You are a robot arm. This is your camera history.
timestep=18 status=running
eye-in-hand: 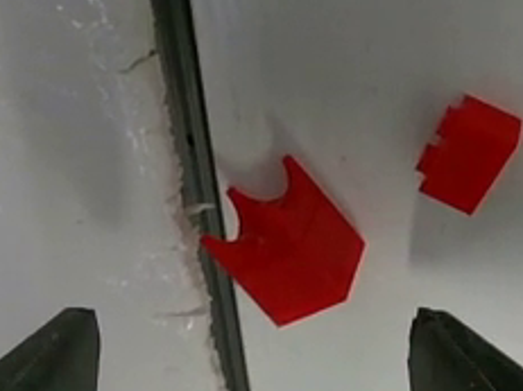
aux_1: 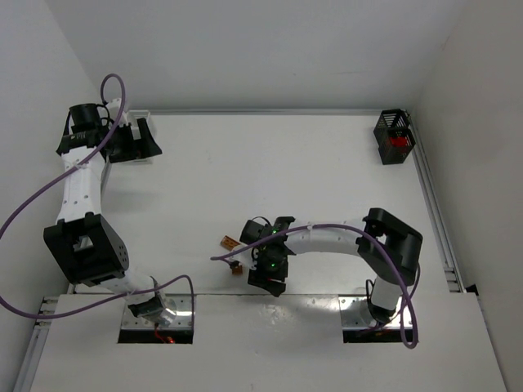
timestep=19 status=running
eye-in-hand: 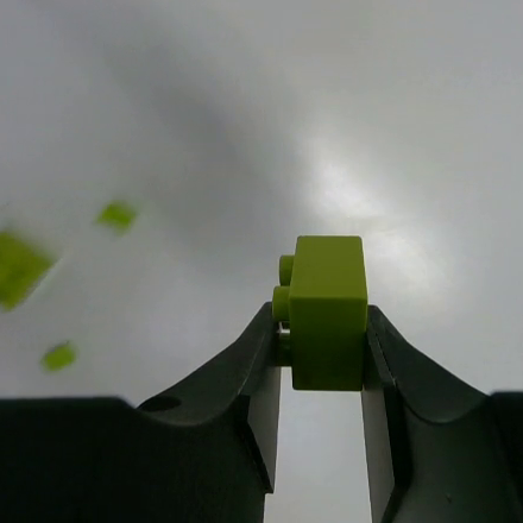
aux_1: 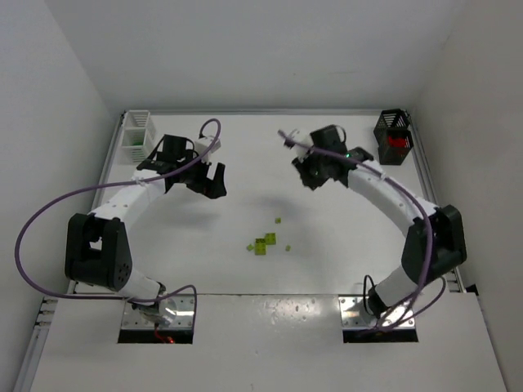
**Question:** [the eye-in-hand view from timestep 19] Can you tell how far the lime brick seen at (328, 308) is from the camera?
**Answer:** 115 millimetres.

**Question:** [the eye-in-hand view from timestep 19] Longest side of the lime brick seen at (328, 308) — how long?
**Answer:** 45 millimetres.

